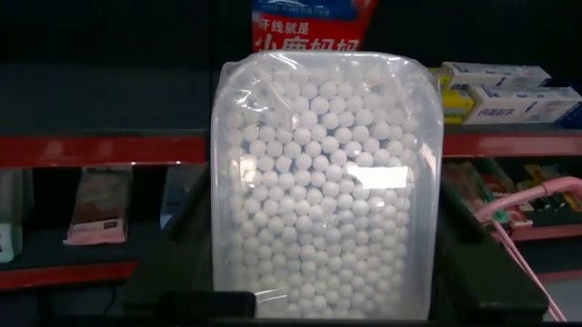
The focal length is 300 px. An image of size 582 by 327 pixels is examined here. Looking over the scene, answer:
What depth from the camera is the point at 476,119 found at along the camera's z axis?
1.628 ft

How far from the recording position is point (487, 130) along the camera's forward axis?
50.4cm

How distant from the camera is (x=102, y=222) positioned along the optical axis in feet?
2.253

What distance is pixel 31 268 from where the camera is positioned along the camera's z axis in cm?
64.1

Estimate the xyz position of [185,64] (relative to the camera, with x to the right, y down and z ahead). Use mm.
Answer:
(-174, -163, 490)

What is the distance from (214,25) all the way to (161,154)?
305 millimetres

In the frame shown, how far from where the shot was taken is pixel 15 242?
0.640 m

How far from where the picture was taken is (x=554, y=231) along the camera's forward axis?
962mm

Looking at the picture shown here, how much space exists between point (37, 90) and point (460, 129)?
63.3 cm

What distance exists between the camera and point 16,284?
0.644m

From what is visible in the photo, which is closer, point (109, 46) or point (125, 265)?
point (109, 46)

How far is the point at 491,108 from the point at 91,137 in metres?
0.589

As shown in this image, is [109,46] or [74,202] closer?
[109,46]

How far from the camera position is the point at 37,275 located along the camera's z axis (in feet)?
2.133

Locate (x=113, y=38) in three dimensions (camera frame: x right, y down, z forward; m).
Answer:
(-0.301, -0.211, 0.502)

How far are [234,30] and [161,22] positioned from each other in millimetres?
132

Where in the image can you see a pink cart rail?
(527, 196)

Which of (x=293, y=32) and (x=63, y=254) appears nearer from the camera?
(x=293, y=32)
